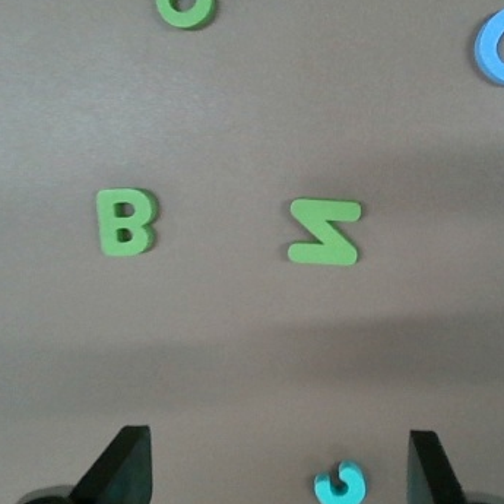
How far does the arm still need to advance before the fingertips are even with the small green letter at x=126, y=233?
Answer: 11 cm
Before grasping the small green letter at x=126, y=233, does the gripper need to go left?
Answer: yep
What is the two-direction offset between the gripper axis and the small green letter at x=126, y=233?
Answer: 8 cm left, 6 cm up
